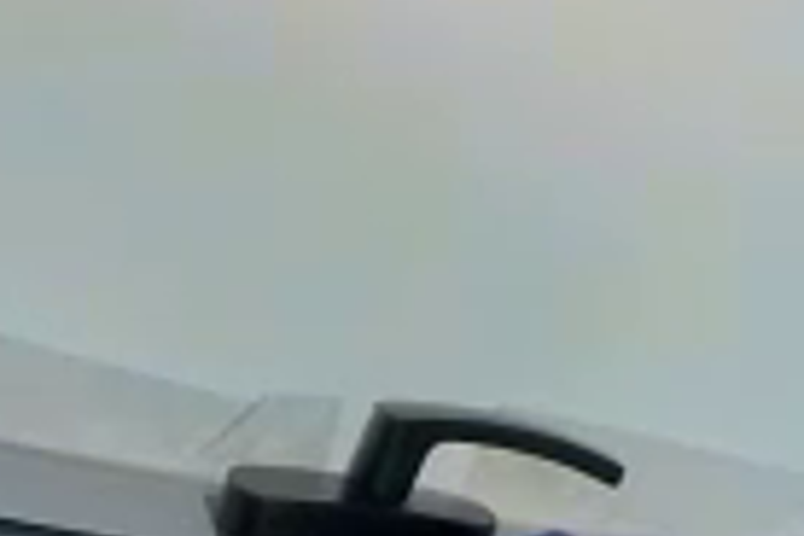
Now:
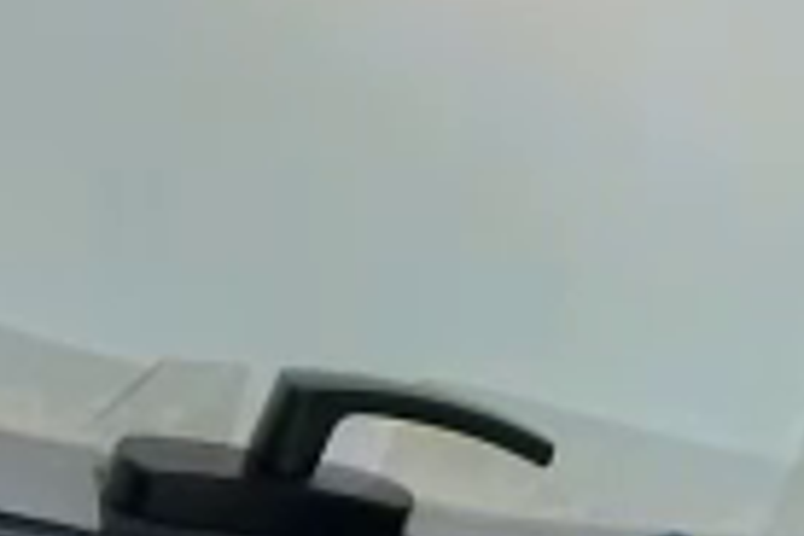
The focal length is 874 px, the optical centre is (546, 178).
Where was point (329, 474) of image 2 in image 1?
[421, 498]
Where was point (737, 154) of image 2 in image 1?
[785, 190]
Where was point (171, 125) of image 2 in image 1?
[273, 177]
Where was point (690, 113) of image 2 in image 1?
[742, 154]
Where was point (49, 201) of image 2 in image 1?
[160, 248]
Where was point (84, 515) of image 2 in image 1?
out of view
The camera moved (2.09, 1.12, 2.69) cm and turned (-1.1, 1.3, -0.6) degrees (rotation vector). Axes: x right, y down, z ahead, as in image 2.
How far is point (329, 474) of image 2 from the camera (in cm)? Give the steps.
Same point in image 1: (421, 498)
Lens distortion: too large to triangulate
Depth ~ 32.2 cm
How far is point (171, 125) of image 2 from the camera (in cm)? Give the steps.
Same point in image 1: (273, 177)
Lens distortion: too large to triangulate
Depth ~ 29.5 cm
